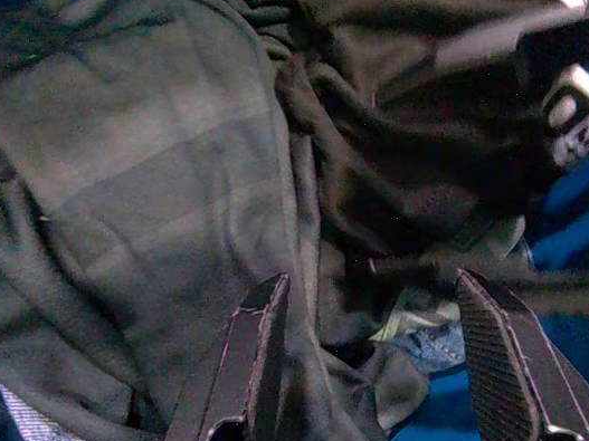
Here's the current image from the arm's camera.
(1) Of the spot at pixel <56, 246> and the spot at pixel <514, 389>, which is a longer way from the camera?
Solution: The spot at pixel <56, 246>.
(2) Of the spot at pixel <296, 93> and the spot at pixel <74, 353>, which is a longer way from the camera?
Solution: The spot at pixel <296, 93>.
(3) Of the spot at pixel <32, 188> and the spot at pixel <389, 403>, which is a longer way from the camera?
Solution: The spot at pixel <389, 403>.
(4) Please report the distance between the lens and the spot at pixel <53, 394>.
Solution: 14.3cm.
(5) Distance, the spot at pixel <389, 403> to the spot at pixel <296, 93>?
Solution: 14.5cm.
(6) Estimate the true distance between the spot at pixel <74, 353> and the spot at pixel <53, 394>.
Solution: 1.3cm.
